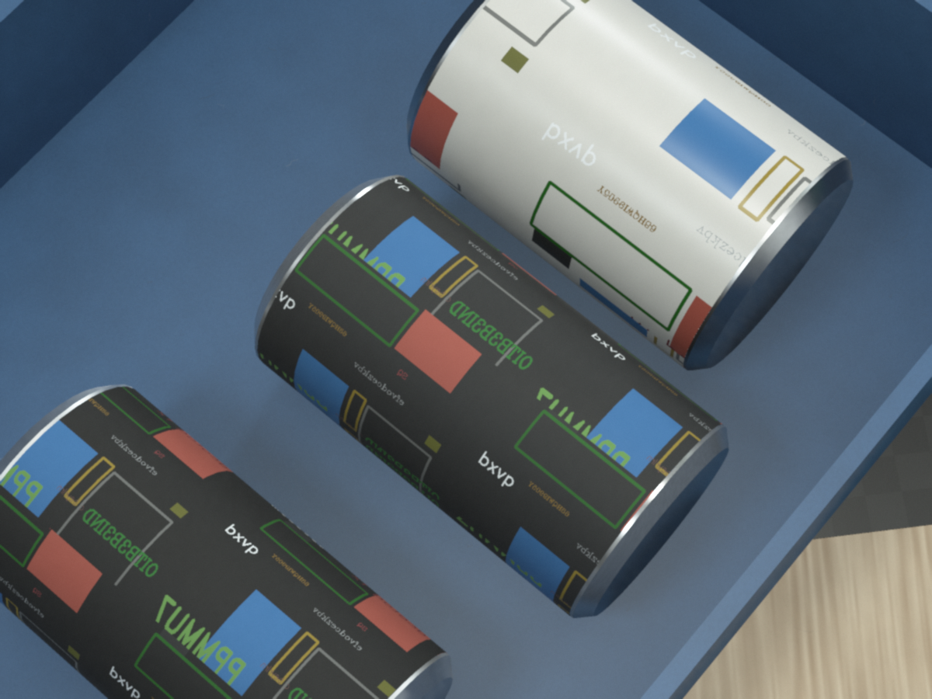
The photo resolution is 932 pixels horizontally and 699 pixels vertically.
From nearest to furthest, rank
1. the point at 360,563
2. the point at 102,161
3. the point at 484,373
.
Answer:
the point at 484,373
the point at 360,563
the point at 102,161

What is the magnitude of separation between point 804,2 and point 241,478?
0.217 m

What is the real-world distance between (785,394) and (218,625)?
189mm

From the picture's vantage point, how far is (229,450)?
0.580m

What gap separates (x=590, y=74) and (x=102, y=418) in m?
0.160

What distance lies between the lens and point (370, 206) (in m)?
0.538

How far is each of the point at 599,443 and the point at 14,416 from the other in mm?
181

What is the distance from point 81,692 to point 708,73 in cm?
24.4

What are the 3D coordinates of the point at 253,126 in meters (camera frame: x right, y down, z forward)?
(-0.066, -0.069, 0.617)

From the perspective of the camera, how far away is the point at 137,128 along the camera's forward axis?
2.023 ft

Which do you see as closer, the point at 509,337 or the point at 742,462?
the point at 509,337

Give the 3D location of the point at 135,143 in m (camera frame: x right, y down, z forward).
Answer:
(-0.102, -0.063, 0.615)

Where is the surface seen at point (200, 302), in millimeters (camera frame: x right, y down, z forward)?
(-79, -14, 596)

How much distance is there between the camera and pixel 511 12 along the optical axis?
547mm

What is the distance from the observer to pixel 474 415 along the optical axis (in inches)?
20.42

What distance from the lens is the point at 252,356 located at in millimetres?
590

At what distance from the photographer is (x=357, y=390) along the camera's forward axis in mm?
532

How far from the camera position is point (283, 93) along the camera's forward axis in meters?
0.621

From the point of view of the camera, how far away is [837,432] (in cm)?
58.3

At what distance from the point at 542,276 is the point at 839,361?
3.60 inches

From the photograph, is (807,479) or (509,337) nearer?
(509,337)

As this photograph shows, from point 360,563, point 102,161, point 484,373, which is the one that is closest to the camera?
point 484,373
